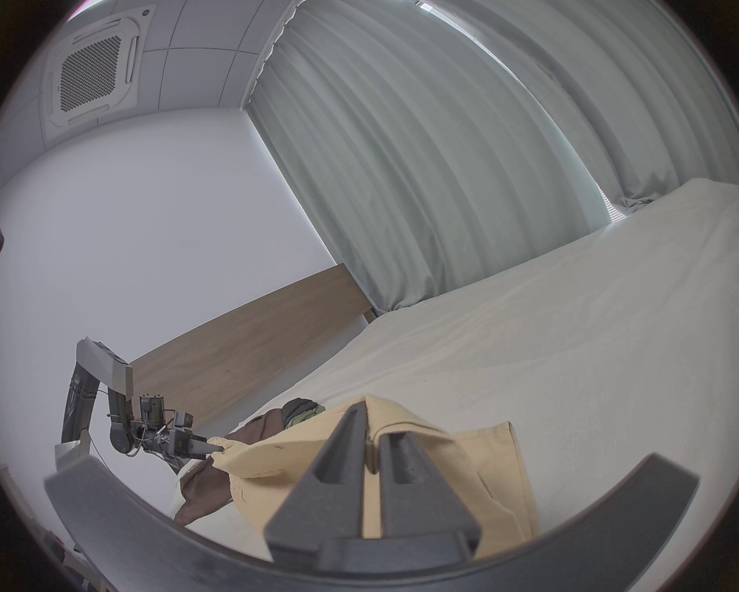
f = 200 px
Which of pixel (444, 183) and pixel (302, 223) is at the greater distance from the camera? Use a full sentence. Out of pixel (444, 183) and pixel (302, 223), the one further from the camera is pixel (302, 223).
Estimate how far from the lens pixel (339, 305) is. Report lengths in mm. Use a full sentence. Relative to the camera, pixel (339, 305) sits at a depth of 1320 millimetres.
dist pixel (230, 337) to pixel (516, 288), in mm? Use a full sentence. As the crow flies, pixel (230, 337) to pixel (516, 288) is 1223 millimetres.
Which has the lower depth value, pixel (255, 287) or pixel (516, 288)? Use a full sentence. From the camera's viewpoint, the closer of pixel (255, 287) and pixel (516, 288) is pixel (516, 288).
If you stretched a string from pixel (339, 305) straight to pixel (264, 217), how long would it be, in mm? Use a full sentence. Measured point to point, pixel (339, 305) and pixel (264, 217) are 804 millimetres apart.
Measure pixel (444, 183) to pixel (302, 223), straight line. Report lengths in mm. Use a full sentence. Pixel (444, 183) and pixel (302, 223) sit about 1032 millimetres from each other.
